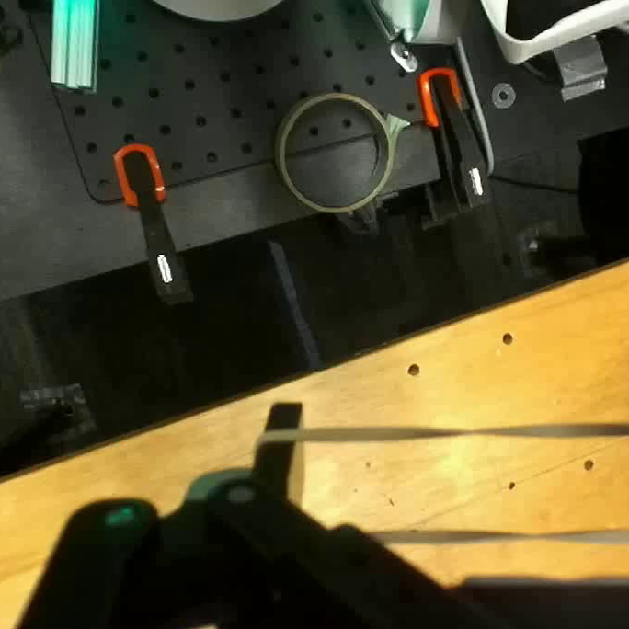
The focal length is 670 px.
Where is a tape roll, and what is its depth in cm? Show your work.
Pixel: (389, 125)
Edges: (280, 125), (388, 179)
Size in pixels = sqrt((388 - 280)^2 + (179 - 125)^2) = 121 px
Real size: about 9.0 cm
Distance from the camera = focal length * real size / size in pixels = 670 * 9.0 / 121 = 49.8 cm
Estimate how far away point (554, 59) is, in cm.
52.3
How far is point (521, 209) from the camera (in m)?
1.607
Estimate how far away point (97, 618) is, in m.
0.086
